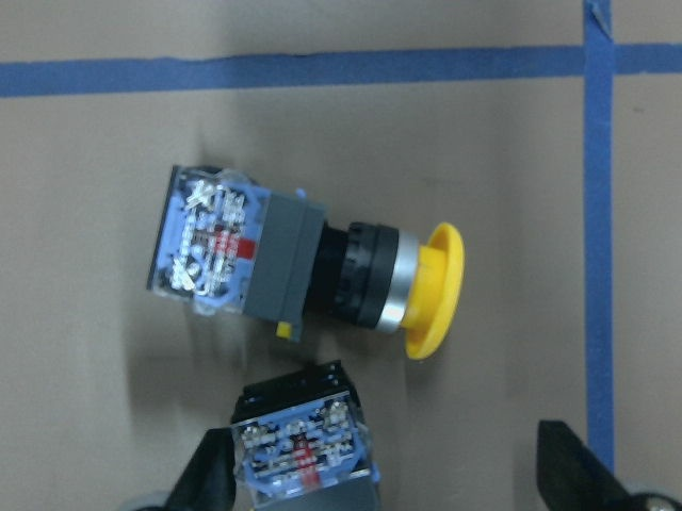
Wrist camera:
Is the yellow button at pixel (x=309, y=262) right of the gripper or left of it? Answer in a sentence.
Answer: Relative to the end effector, the yellow button at pixel (x=309, y=262) falls on the left.
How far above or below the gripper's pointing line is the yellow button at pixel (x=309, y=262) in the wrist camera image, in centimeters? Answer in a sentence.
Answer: To bring the jaws onto the yellow button at pixel (x=309, y=262) vertically in the wrist view, the gripper should travel 6.0 centimetres up.
